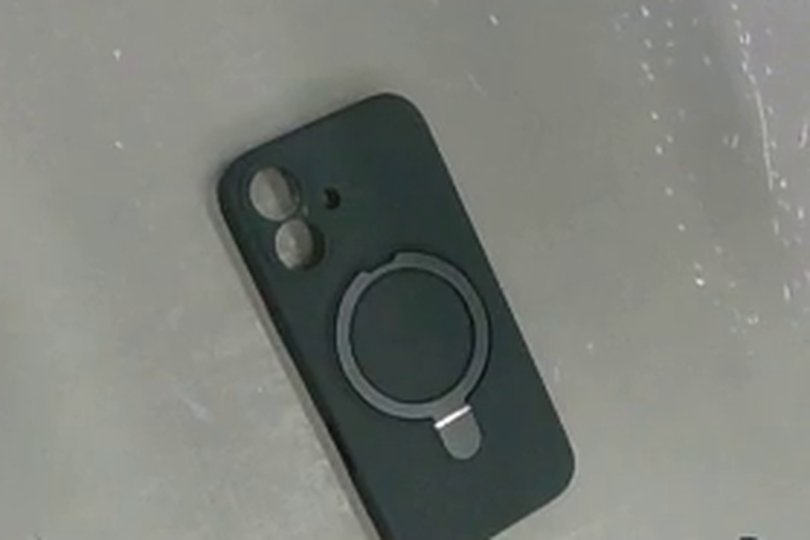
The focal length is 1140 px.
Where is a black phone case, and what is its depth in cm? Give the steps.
Position in the image: (405, 341)
Edge pixels: (304, 129), (497, 533)
Size in pixels = sqrt((497 - 304)^2 + (533 - 129)^2) = 448 px
Real size: about 14.8 cm
Distance = focal length * real size / size in pixels = 1140 * 14.8 / 448 = 37.7 cm
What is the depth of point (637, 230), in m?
0.42
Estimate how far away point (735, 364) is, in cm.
43.9
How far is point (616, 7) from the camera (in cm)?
41.6
